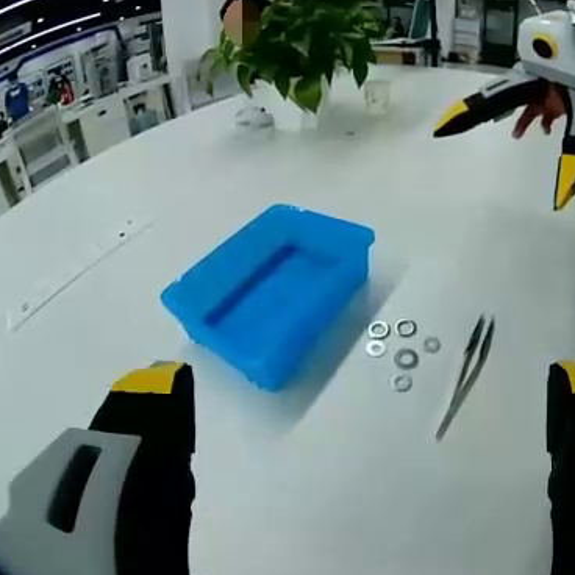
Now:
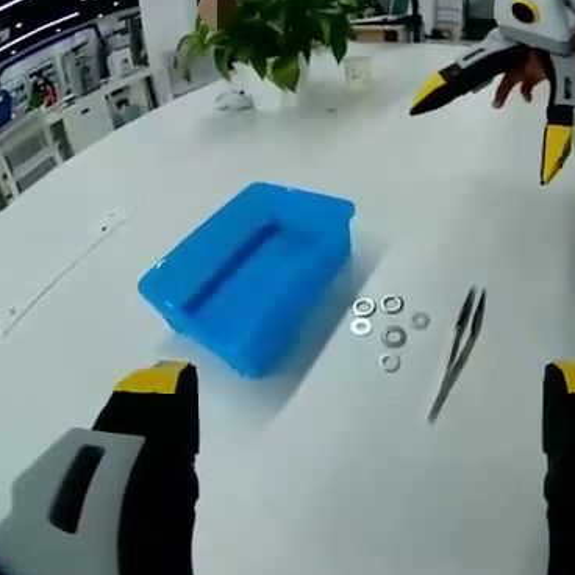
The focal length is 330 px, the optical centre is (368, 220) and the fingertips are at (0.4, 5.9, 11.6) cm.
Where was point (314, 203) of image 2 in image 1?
[335, 228]
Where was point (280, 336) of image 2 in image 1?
[298, 353]
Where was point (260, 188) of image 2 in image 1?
[281, 209]
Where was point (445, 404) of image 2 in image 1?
[452, 423]
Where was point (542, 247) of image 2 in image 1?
[552, 275]
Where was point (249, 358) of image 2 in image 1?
[267, 372]
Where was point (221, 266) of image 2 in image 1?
[242, 282]
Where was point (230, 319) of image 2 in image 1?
[249, 333]
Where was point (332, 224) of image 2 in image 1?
[351, 249]
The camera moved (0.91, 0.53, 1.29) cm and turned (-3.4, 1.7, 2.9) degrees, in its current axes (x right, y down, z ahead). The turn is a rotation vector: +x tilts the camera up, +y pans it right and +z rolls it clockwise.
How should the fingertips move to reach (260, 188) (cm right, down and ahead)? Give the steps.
Match in image 1: (281, 209)
Lens distortion: too large to triangulate
Estimated depth ≈ 32.4 cm
Right of the camera ≈ -11.1 cm
Down from the camera ≈ -3.3 cm
Offset = (right, down, depth) − fingertips = (-11.1, -3.3, 32.4) − (0.4, 5.9, 11.6) = (-11.5, -9.2, 20.8) cm
Between the fingers? no
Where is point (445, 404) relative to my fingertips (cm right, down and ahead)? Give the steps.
Match in image 1: (452, 423)
Lens distortion: too large to triangulate
Estimated depth ≈ 18.9 cm
Right of the camera ≈ 5.1 cm
Down from the camera ≈ 12.2 cm
Offset = (right, down, depth) − fingertips = (5.1, 12.2, 18.9) − (0.4, 5.9, 11.6) = (4.7, 6.3, 7.3) cm
Between the fingers? no
